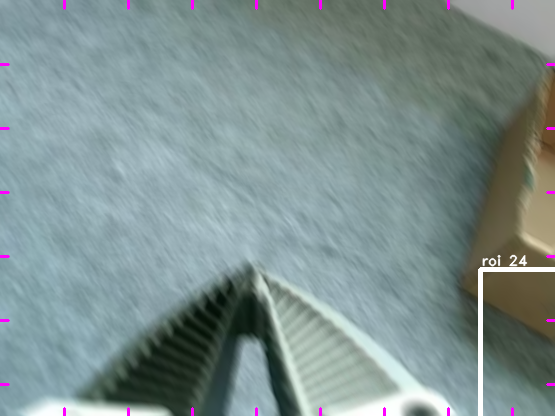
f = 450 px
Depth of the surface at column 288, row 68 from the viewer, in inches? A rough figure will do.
It's roughly 12 inches from the lens.
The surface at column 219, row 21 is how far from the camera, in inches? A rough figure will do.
The camera is 13 inches from the surface at column 219, row 21.
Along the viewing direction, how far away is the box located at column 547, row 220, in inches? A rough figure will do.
Roughly 11 inches.
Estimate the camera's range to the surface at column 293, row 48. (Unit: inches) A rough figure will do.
Depth: 13 inches.
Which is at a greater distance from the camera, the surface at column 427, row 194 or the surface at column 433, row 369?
Farther: the surface at column 427, row 194
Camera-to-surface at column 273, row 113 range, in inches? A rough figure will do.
That's 11 inches.
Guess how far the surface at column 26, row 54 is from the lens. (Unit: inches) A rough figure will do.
Somewhere near 11 inches.
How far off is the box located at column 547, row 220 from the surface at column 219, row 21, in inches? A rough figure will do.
The distance is about 10 inches.
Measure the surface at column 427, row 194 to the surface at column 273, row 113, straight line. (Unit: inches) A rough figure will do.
Looks like 4 inches.
